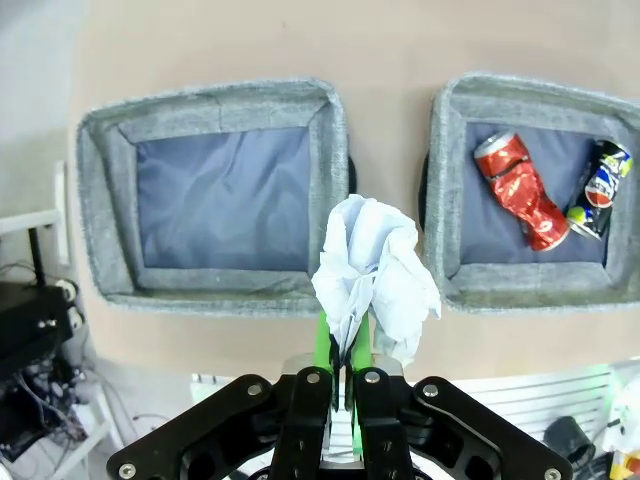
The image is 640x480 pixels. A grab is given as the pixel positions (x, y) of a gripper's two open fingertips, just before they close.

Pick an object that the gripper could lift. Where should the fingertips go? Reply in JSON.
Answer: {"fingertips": [[492, 213], [541, 169]]}

